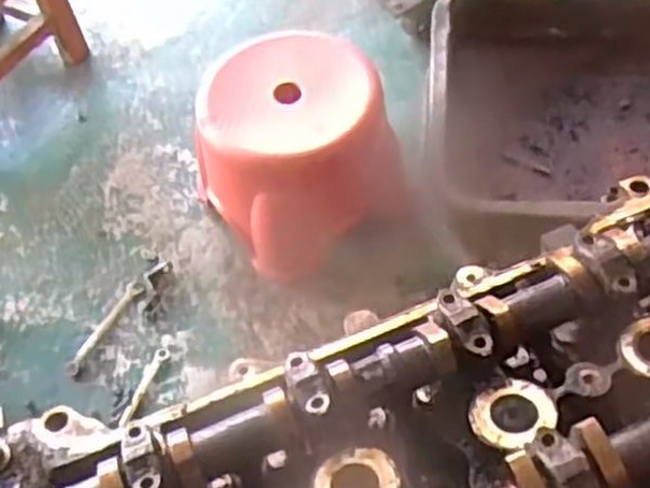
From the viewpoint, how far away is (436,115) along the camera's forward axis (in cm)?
107.0

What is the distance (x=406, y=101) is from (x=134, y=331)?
506mm

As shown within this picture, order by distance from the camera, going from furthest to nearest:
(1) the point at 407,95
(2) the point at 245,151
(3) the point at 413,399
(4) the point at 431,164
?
(1) the point at 407,95
(4) the point at 431,164
(2) the point at 245,151
(3) the point at 413,399

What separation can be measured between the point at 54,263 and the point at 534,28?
2.369 ft

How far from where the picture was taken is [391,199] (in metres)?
1.059

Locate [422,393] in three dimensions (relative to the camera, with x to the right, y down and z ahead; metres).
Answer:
(0.054, 0.082, 0.456)

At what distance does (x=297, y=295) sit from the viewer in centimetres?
106.5

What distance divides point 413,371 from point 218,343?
2.064 feet

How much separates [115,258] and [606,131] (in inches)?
27.48

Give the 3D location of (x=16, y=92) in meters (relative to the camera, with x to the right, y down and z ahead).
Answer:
(-0.472, -0.231, 1.280)

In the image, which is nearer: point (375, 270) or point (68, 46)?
point (375, 270)

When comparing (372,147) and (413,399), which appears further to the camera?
(372,147)

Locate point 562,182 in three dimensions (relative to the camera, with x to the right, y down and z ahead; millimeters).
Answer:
(332, -87, 1163)

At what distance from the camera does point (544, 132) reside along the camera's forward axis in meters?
1.160

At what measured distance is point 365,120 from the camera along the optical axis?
39.29 inches

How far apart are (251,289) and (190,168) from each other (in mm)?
213

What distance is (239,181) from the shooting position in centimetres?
98.1

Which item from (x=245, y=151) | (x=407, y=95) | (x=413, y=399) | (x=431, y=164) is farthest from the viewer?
(x=407, y=95)

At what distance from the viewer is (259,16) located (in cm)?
127.4

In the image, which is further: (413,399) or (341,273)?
(341,273)

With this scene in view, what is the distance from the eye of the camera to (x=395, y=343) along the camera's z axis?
17.26 inches

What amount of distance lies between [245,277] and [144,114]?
328 mm

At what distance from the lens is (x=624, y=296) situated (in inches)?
17.05
